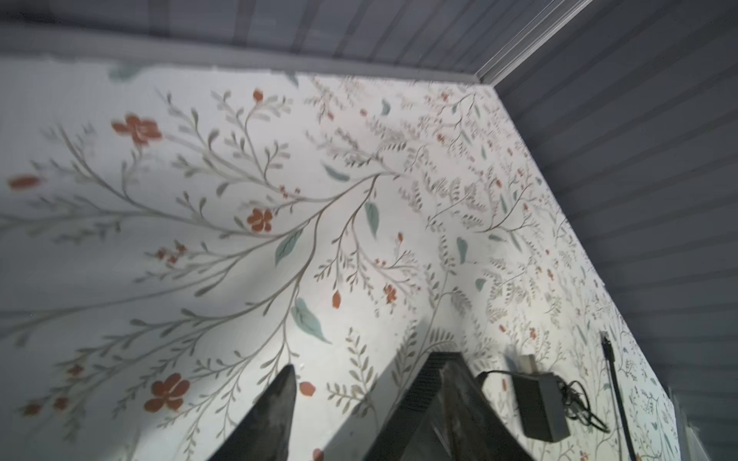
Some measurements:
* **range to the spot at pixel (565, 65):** 49.6 cm
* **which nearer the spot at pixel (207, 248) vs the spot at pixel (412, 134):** The spot at pixel (207, 248)
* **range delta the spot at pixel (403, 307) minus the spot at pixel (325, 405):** 5.7 cm
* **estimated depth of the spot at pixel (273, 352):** 14.2 cm
